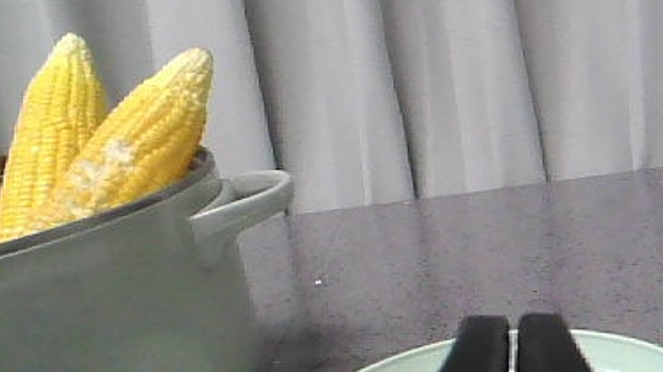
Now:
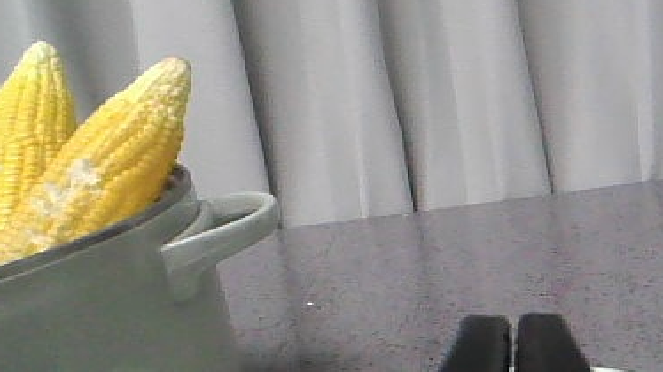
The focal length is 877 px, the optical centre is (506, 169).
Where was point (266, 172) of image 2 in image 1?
[274, 158]
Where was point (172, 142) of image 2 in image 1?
[196, 125]
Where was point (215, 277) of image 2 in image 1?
[237, 248]
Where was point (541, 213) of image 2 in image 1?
[537, 199]
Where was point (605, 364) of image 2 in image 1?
[593, 329]
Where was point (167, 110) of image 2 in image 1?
[192, 96]
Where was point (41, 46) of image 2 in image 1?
[71, 38]
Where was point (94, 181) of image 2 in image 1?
[127, 159]
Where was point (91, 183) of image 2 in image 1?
[124, 161]
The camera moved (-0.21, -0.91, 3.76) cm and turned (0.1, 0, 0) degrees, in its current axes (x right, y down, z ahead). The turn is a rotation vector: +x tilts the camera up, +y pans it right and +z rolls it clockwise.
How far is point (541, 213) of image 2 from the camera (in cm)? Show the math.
Match in image 1: (537, 199)
Lens distortion: small
Corrected for the turn = (537, 199) rotated by (-0.1, 0, 0) degrees = (537, 201)
Shift in y = 201 - 213 = -12 px
Pixels from centre = 201 - 169 = 32 px
Depth = (focal length × move down - pixels from centre × move ahead) / shift = (877 × (-0.91) - 32 × 3.76) / (-12) = (-798.07 - 120.32) / (-12) = -918.39 / (-12) = 76.5 cm
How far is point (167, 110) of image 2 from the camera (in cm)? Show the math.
Match in image 1: (192, 96)
Lens distortion: small
Corrected for the turn = (192, 96) rotated by (-0.1, 0, 0) degrees = (192, 98)
Shift in x = 192 - 167 = 25 px
Pixels from centre = 192 - 506 = -314 px
Depth = (focal length × move right - pixels from centre × move ahead) / shift = (877 × (-0.21) - (-314) × 3.76) / 25 = (-184.17 - (-1180.64)) / 25 = 996.47 / 25 = 39.9 cm
